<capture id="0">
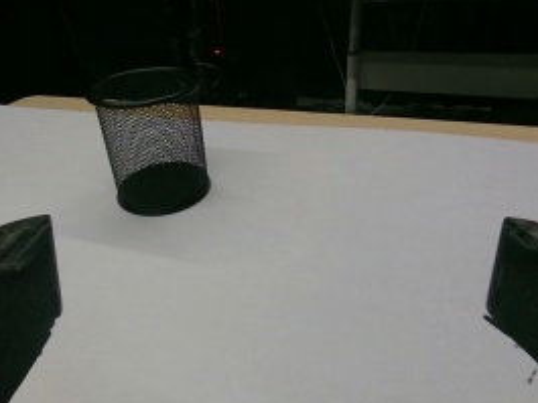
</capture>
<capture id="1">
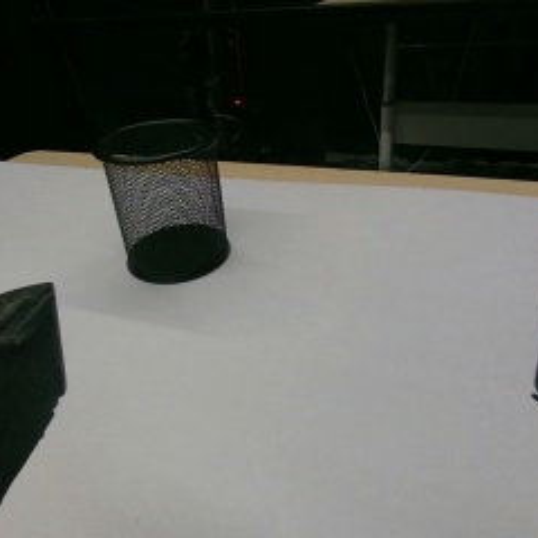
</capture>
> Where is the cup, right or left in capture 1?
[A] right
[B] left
[B] left
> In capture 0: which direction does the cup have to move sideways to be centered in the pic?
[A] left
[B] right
[B] right
